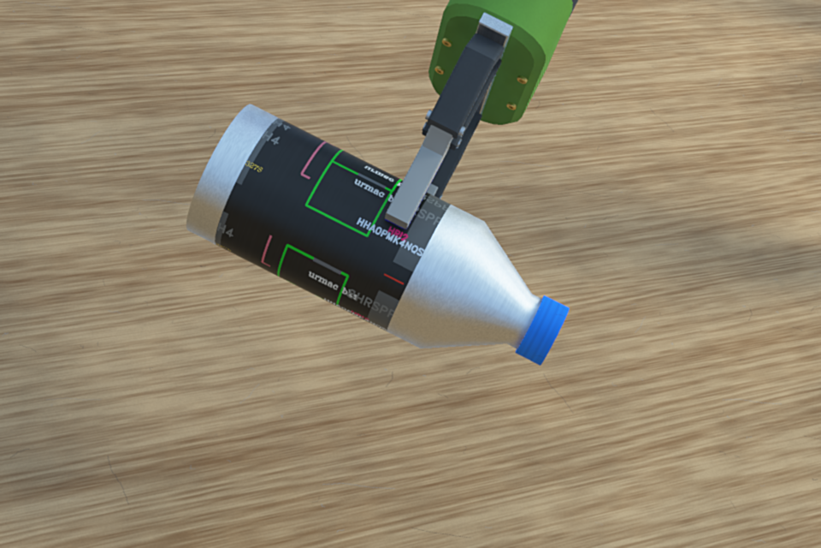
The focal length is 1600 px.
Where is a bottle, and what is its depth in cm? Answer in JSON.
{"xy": [359, 253], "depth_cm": 71.5}
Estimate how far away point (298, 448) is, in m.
0.821
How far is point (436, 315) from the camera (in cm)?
71.6
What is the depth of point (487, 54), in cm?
70.8
